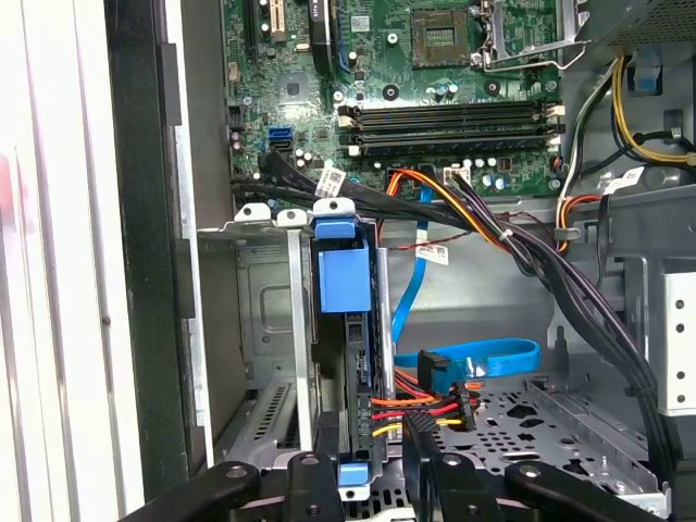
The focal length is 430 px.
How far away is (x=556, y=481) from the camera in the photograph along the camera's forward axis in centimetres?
10.3

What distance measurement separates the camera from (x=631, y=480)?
8.02 inches

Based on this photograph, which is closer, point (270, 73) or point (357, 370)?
point (357, 370)

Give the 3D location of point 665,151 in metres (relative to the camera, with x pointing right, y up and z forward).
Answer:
(0.245, 0.087, 0.326)

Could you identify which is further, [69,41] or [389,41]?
[69,41]

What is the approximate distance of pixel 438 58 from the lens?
1.034 ft

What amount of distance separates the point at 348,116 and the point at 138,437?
23.1 centimetres

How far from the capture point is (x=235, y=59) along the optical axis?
315mm

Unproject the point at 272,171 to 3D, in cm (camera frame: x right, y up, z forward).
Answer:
(-4.6, 6.0, 27.5)

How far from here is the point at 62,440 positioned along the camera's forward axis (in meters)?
0.35

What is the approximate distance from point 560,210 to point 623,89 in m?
0.11

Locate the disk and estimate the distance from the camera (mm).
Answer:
(345,327), 189 mm

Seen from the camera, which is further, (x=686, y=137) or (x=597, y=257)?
(x=686, y=137)

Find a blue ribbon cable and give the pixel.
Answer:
(479, 357)

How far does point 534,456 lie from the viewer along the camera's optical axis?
23.7cm

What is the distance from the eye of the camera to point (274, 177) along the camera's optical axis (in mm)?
282

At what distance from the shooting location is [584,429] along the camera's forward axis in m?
0.25

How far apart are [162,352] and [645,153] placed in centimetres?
31.4

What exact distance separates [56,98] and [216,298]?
0.22 meters
